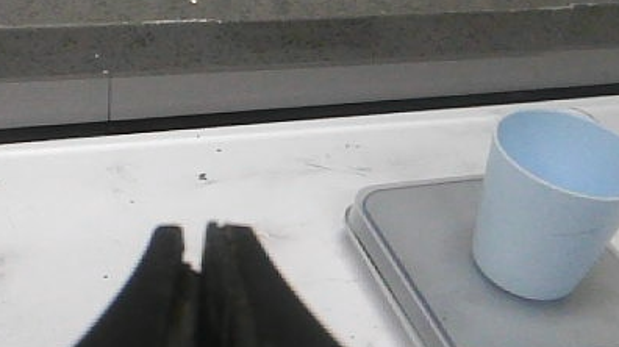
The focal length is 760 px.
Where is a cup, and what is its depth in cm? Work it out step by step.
Position in the image: (535, 241)
Opposite edges: (490, 279), (594, 122)
Apparent span = sqrt((594 - 490)^2 + (279 - 122)^2) = 188 px
True span ≈ 10.1 cm
Depth = focal length * true span / apparent span = 760 * 10.1 / 188 = 40.8 cm
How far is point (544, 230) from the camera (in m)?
0.38
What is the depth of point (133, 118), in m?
0.59
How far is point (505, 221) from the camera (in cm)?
39.6
